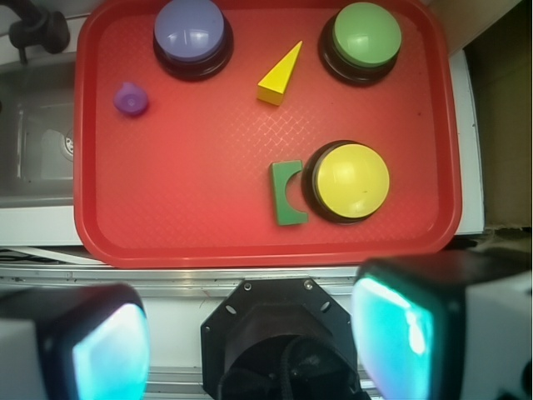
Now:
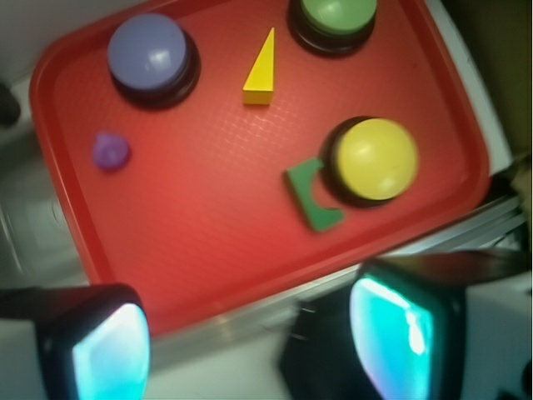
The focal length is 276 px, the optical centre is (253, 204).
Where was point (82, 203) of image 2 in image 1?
[92, 136]
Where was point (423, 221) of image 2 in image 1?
[379, 251]
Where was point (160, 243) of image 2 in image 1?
[145, 192]
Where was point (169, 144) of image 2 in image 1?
[182, 111]
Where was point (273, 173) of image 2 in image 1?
[261, 165]
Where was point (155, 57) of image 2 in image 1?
[195, 35]
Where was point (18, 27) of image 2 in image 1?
out of view
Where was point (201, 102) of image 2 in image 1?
[222, 85]
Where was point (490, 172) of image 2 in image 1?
[458, 230]
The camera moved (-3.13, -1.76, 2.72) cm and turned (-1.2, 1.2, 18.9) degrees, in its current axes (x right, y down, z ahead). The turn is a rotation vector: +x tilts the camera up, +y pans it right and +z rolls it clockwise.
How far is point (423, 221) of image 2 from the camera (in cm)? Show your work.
Match in image 1: (379, 251)
Lens distortion: too large to triangulate
Depth ≈ 25.8 cm
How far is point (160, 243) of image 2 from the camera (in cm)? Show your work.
Match in image 1: (145, 192)
Lens distortion: small
Without the rotation = (145, 192) rotated by (1.2, -1.2, -18.9) degrees = (139, 223)
Parallax in x = 139 - 160 = -21 px
Pixels from centre = 139 - 253 = -114 px
Depth = (focal length · move right - pixels from centre · move ahead) / parallax = (276 · (-3.13) - (-114) · 2.72) / (-21) = (-863.88 - (-310.08)) / (-21) = -553.8 / (-21) = 26.4 cm
